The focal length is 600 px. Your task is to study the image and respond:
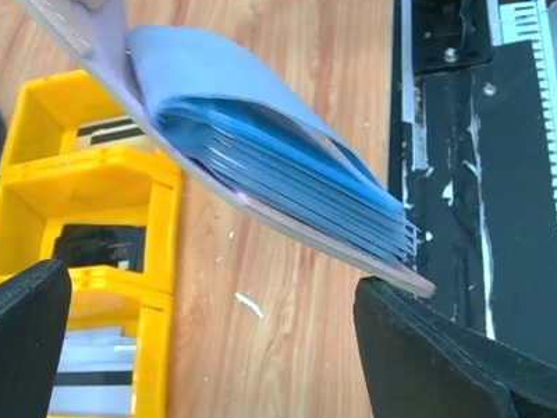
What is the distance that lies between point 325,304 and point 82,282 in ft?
0.663

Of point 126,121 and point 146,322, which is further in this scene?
point 126,121

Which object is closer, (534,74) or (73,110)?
(534,74)

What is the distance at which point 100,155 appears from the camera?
0.546 meters

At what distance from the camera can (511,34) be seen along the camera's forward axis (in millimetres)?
586

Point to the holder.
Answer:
(159, 78)

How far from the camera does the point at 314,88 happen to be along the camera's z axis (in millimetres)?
616

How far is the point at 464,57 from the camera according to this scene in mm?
580

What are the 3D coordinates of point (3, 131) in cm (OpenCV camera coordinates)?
(-33.3, -9.4, 69.2)

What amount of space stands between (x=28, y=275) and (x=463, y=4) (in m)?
0.556

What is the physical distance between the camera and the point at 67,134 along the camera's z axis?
0.671 meters

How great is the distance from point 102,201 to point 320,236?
1.637ft

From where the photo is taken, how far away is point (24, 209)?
1.930ft

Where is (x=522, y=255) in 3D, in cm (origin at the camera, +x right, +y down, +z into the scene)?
(18.5, 3.6, 48.6)

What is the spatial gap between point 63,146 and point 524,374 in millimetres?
647

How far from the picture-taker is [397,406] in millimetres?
118

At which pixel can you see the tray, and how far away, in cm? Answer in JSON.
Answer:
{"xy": [159, 287], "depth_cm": 51.1}

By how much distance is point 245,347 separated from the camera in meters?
0.507

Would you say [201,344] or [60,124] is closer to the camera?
[201,344]
